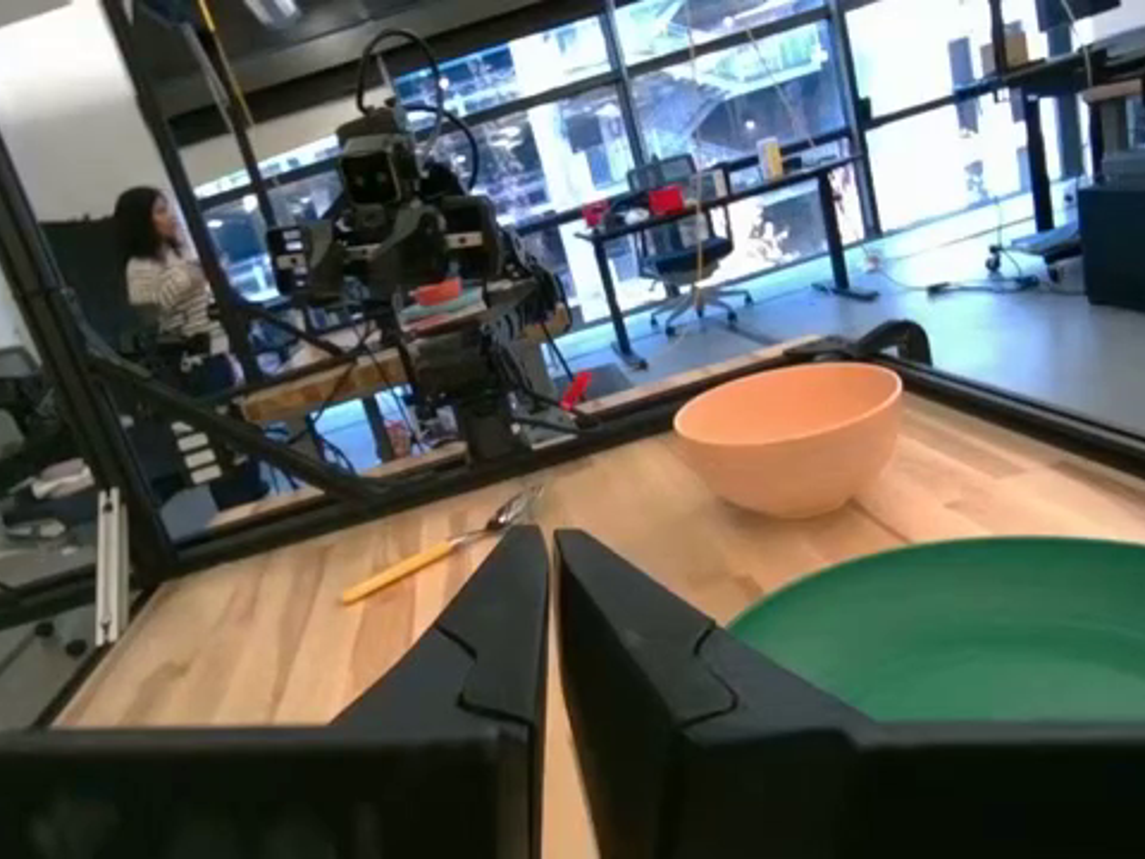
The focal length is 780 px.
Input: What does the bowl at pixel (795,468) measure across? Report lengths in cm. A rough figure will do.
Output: around 13 cm
